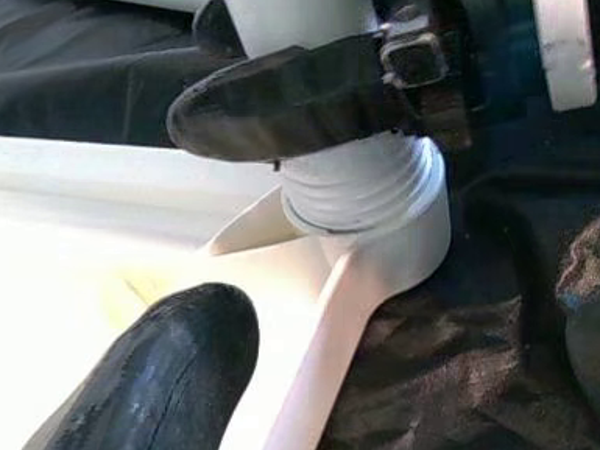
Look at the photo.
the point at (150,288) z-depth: 22 cm
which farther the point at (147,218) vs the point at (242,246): the point at (147,218)
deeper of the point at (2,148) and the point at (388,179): the point at (2,148)
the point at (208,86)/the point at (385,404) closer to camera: the point at (208,86)
